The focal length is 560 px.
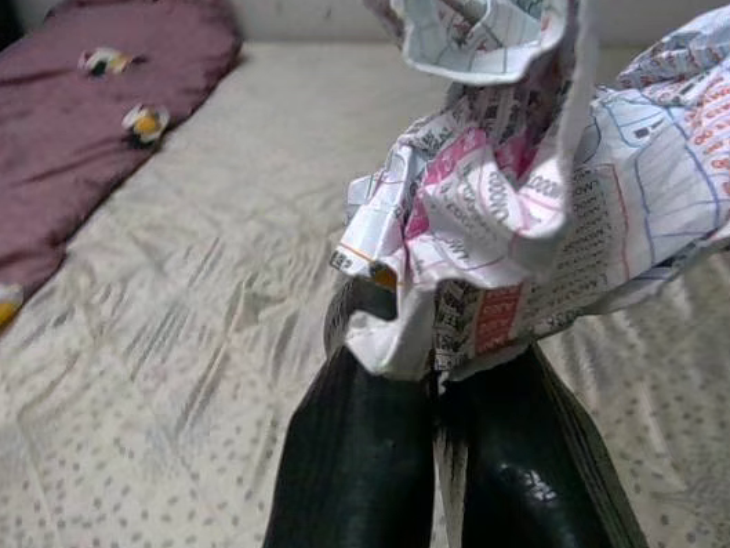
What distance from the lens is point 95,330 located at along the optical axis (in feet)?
2.011

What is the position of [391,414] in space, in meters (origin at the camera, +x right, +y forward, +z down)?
(0.003, 0.061, 0.015)

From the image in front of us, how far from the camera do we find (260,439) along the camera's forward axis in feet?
1.618

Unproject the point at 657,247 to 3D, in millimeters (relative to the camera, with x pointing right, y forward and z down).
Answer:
(34, 65, -3)

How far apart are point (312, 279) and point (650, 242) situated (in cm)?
60.2

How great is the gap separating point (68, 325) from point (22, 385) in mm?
83

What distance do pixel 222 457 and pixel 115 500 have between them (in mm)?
87

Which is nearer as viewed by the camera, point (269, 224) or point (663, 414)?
point (663, 414)

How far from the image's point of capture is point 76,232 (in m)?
0.758

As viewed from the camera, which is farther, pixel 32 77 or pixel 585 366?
pixel 32 77

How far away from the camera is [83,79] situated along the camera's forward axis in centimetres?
107.5

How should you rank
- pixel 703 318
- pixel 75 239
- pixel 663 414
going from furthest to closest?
1. pixel 75 239
2. pixel 703 318
3. pixel 663 414

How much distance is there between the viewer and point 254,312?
24.38 inches

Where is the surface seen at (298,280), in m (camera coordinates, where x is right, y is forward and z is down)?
(-0.077, 0.658, 0.008)

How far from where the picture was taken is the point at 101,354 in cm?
58.5

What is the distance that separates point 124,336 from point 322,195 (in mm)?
327

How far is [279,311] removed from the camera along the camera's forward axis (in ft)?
2.032

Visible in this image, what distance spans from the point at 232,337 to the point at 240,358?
32mm

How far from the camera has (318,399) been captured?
65mm

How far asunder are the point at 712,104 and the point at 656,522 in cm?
44.6

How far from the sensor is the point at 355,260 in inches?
2.66

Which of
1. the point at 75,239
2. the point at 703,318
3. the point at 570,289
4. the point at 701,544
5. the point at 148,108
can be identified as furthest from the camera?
the point at 148,108

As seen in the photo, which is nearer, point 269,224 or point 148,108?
point 269,224
